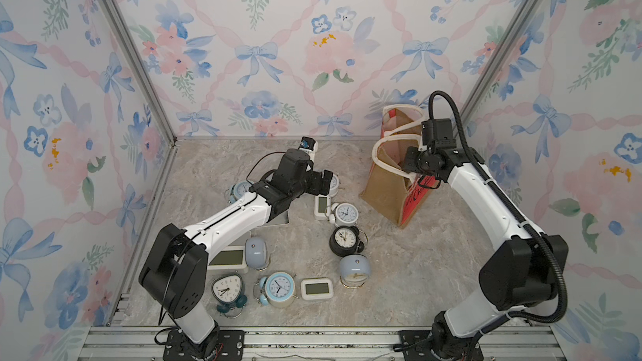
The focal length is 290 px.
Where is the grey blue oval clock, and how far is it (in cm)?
(255, 250), 83.1 cm
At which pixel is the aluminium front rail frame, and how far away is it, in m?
(271, 349), 0.765 m
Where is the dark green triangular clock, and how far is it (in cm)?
(227, 289), 80.9 cm
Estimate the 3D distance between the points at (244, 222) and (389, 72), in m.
0.787
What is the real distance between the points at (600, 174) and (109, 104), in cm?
126.8
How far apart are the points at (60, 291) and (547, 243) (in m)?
0.967
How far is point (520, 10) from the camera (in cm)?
85.5
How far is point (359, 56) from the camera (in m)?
0.991
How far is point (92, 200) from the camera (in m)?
0.786
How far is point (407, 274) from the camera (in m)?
0.881
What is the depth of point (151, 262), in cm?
47.6
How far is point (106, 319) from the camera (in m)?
0.847
